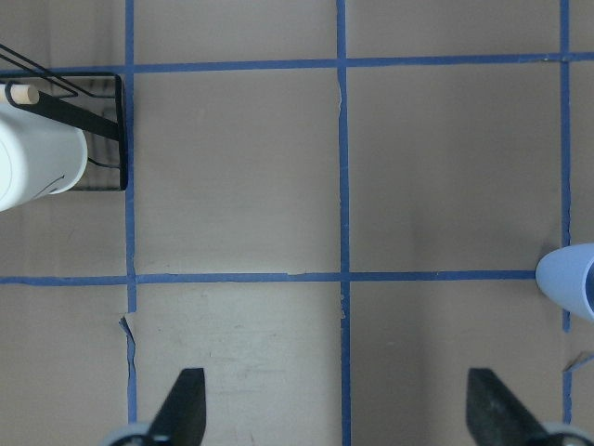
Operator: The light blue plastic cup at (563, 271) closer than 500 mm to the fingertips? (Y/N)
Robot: Y
